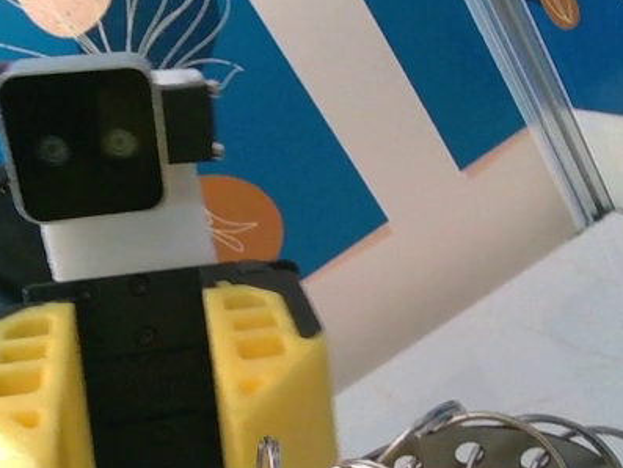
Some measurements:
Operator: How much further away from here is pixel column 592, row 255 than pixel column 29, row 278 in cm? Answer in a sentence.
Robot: Pixel column 592, row 255 is more remote from the camera than pixel column 29, row 278 by 48.6 cm.
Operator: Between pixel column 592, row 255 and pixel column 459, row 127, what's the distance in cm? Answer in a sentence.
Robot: Pixel column 592, row 255 and pixel column 459, row 127 are 21.6 cm apart.
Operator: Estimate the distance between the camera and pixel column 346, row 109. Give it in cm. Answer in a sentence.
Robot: The scene depth at pixel column 346, row 109 is 74.8 cm.
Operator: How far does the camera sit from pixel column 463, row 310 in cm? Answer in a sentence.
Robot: In camera coordinates, pixel column 463, row 310 has a depth of 85.1 cm.
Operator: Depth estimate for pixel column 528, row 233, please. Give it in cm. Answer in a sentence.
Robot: In this image, the depth of pixel column 528, row 233 is roughly 83.8 cm.
